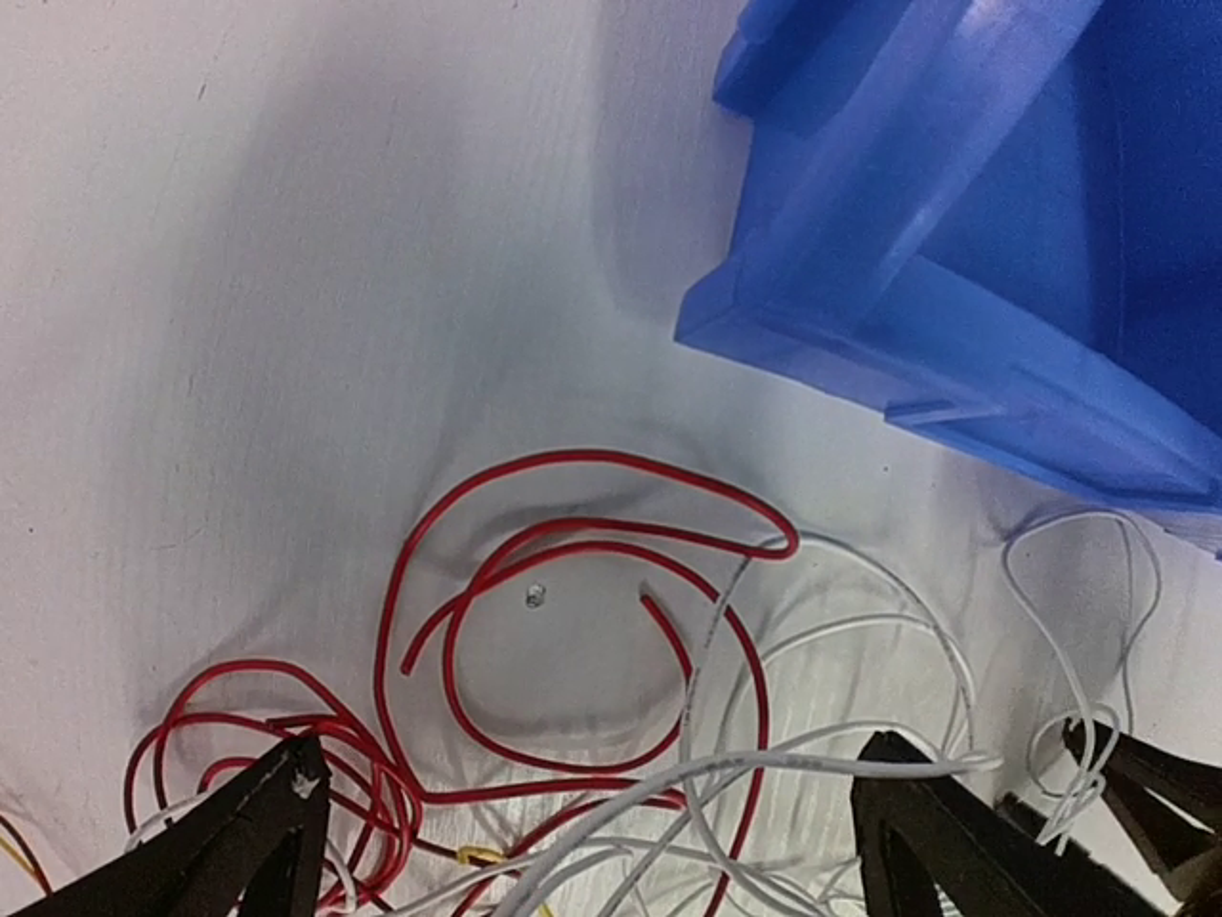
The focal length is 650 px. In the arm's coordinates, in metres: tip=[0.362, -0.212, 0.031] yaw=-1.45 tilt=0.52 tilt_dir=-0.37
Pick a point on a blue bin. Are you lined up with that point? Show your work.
Blue bin: at (978, 243)
Where the gripper would land: (556, 721)
Offset right in the picture: about 0.103 m
Offset up in the picture: about 0.103 m
Picture right, in the arm's axes = (cos(yaw), sin(yaw)) = (cos(-1.45), sin(-1.45)) = (0.121, -0.993)
Picture up, in the arm's axes = (-sin(yaw), cos(yaw)) = (0.993, 0.121)
Move = offset right * picture right + offset up * picture up = 0.103 * (0.121, -0.993) + 0.103 * (0.993, 0.121) = (0.115, -0.090) m
Target = tip + move = (0.362, -0.212) + (0.115, -0.090) = (0.477, -0.302) m
Length of the move = sqrt(0.115^2 + (-0.090)^2) = 0.146 m
Lined up (within 0.02 m)? 0.146 >= 0.02, so no
